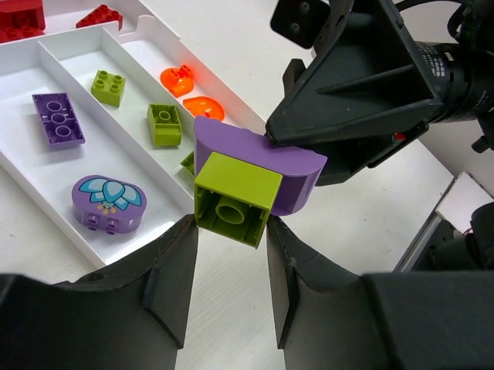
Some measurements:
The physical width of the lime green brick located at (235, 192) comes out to 32 millimetres.
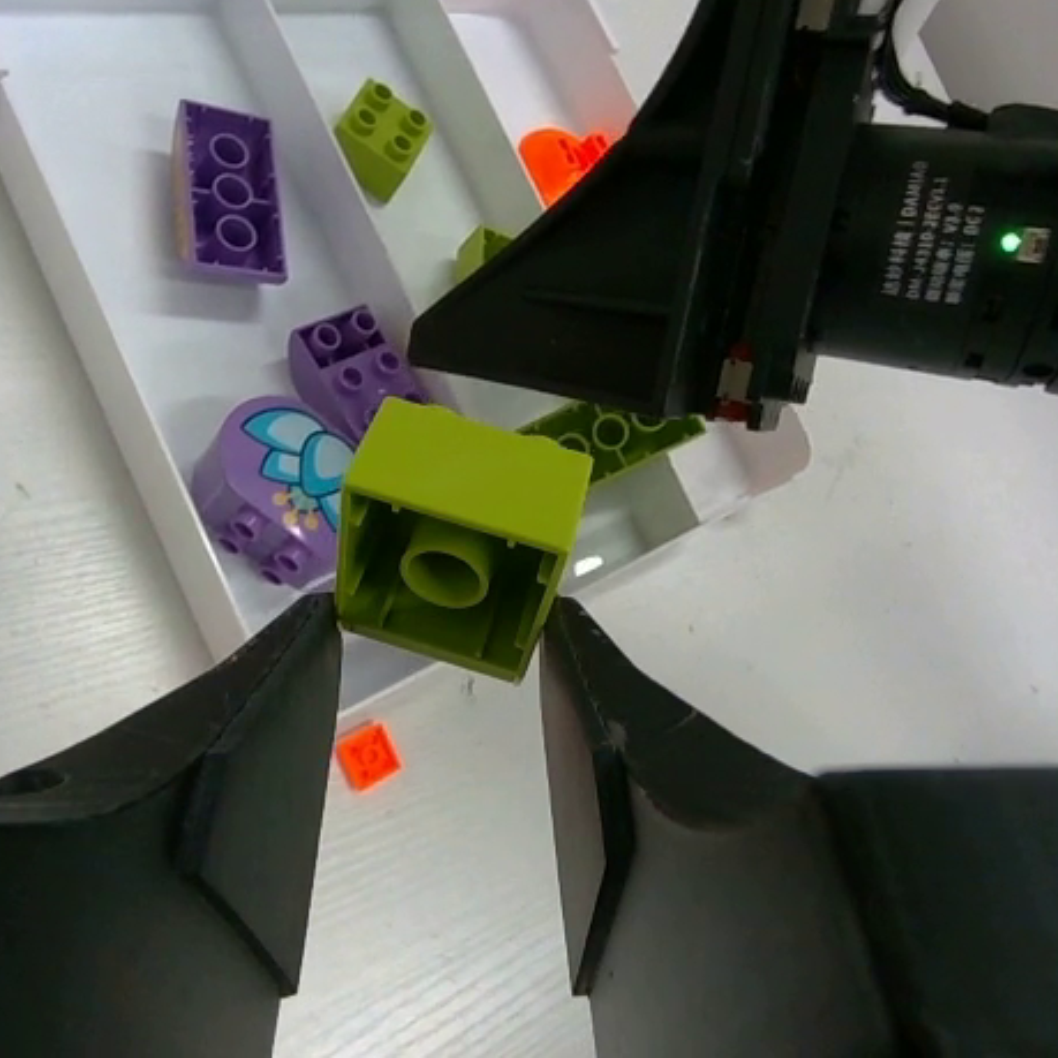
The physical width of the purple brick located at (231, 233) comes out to 35 millimetres.
